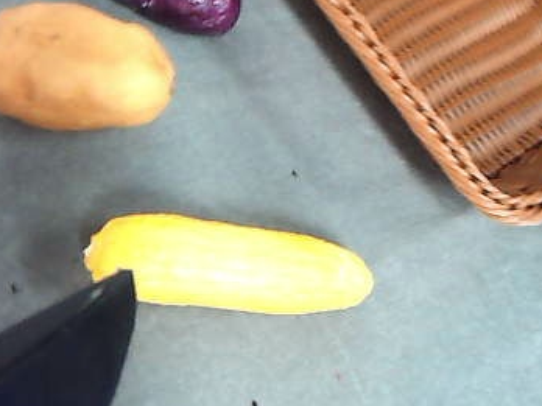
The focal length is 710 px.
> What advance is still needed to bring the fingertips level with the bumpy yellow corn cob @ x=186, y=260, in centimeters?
16.5 cm.
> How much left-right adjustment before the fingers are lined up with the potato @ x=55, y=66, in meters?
Left 0.146 m.
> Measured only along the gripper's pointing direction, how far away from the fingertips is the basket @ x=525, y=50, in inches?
13.7 in.
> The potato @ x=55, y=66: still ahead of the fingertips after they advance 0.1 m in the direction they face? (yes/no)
Yes.
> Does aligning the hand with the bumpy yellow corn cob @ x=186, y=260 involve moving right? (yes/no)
No.
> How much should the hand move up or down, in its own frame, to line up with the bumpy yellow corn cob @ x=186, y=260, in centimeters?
Down 8.8 cm.
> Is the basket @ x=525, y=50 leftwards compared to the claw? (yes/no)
No.
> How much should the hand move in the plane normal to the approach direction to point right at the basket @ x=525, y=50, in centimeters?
Right 9.9 cm and down 3.3 cm.
